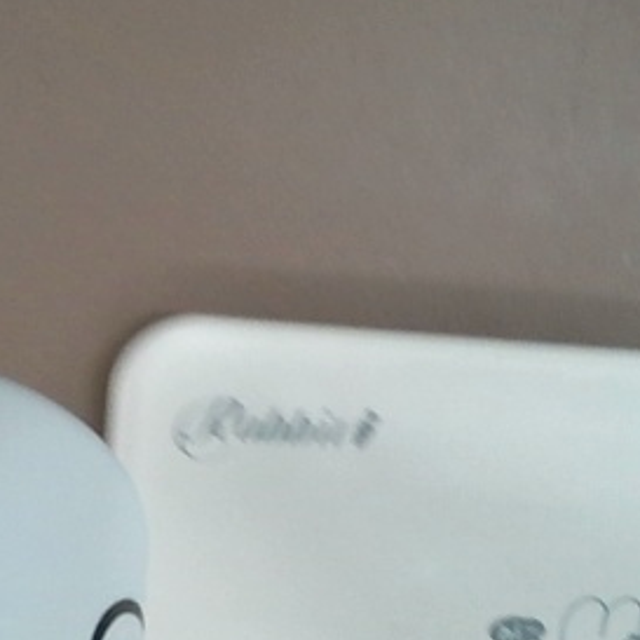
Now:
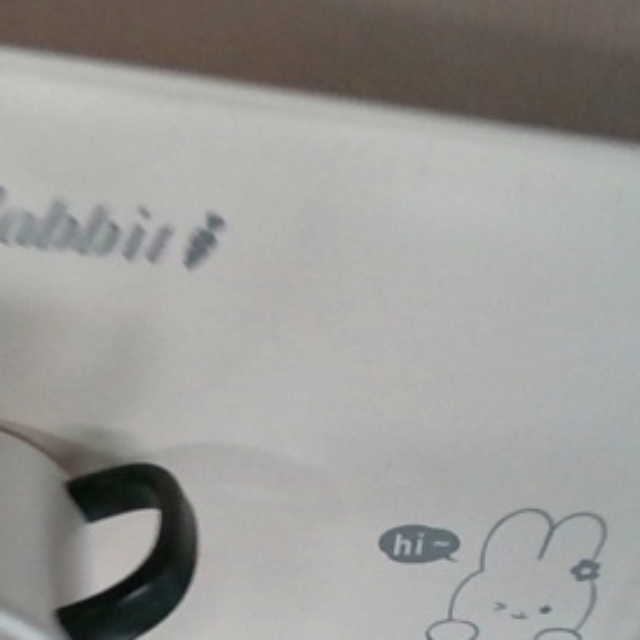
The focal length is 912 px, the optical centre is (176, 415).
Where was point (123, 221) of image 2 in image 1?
[314, 419]
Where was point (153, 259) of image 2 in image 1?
[335, 443]
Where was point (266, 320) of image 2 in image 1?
[406, 477]
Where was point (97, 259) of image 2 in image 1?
[299, 445]
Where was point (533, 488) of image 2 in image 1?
[589, 582]
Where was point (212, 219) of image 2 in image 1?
[370, 414]
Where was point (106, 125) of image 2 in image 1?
[307, 362]
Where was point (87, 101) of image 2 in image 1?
[296, 349]
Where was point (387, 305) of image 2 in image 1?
[482, 462]
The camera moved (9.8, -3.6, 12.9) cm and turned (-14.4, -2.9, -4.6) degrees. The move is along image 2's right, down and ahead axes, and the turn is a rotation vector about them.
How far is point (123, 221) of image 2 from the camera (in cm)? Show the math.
In image 1: (314, 419)
Lens distortion: small
Corrected for the turn = (314, 419) rotated by (14.4, 2.9, 4.6) degrees = (375, 198)
Disparity in x = 375 - 123 = 252 px
Pixels from centre = 375 - 176 = 199 px
Depth = (focal length * move right - pixels from centre * move ahead) / disparity = (912 * 9.8 - 199 * 12.9) / 252 = (8937.6 - 2567.1) / 252 = 6370.5 / 252 = 25.3 cm
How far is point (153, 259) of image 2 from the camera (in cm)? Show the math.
In image 1: (335, 443)
Lens distortion: small
Corrected for the turn = (335, 443) rotated by (14.4, 2.9, 4.6) degrees = (394, 225)
Disparity in x = 394 - 153 = 241 px
Pixels from centre = 394 - 176 = 218 px
Depth = (focal length * move right - pixels from centre * move ahead) / disparity = (912 * 9.8 - 218 * 12.9) / 241 = (8937.6 - 2812.2) / 241 = 6125.4 / 241 = 25.4 cm
